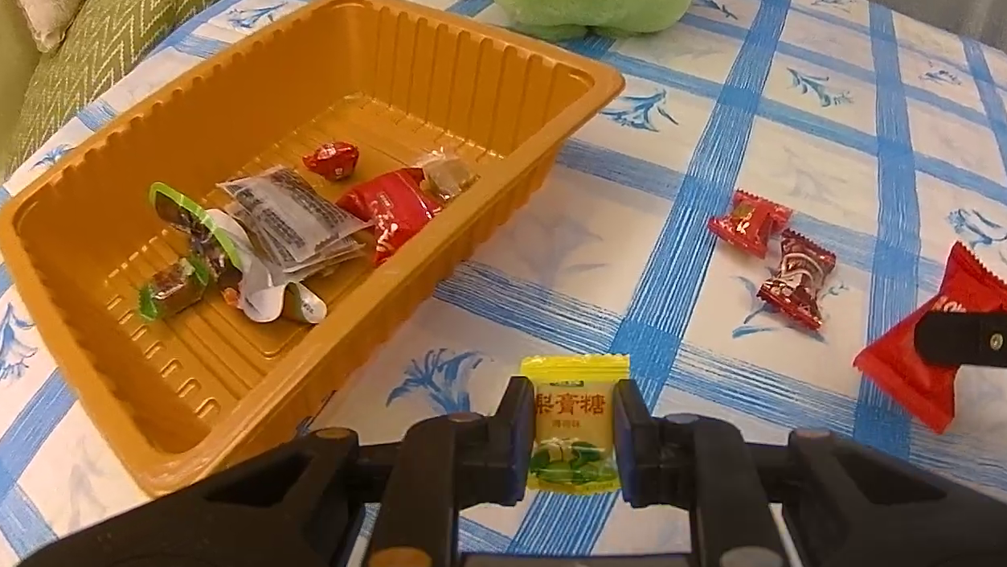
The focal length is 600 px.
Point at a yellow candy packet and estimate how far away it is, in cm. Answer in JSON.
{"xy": [572, 457], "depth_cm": 14.0}
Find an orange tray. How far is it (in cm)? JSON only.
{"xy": [188, 395], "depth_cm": 21.7}
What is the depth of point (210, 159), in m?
0.297
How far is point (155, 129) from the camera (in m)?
0.261
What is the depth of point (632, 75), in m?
0.406
